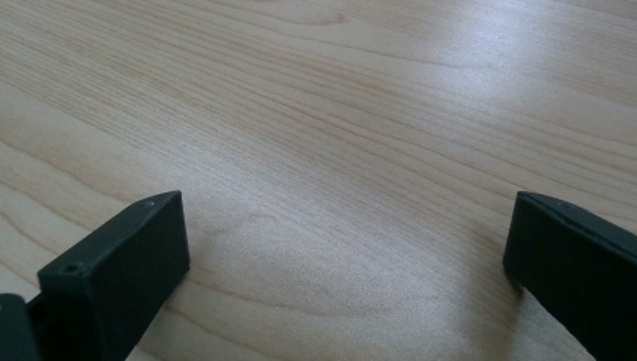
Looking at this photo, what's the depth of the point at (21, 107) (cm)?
It's 15.6 centimetres away.
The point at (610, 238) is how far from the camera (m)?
Looks like 0.066 metres.
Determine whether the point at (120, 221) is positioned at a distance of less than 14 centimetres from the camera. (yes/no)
Yes
